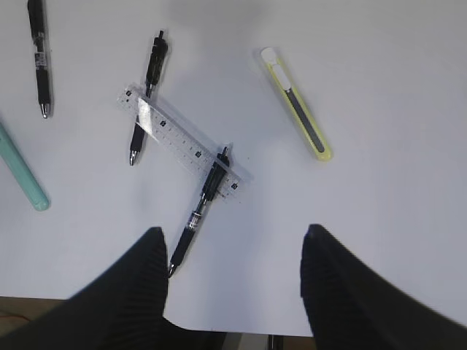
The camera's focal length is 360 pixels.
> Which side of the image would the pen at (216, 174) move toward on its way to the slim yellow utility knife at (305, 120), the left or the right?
Right
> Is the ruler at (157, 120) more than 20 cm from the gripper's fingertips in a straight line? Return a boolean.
True
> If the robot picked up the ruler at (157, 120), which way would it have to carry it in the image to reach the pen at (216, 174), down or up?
Down
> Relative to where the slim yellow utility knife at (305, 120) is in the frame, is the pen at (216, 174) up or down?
Down
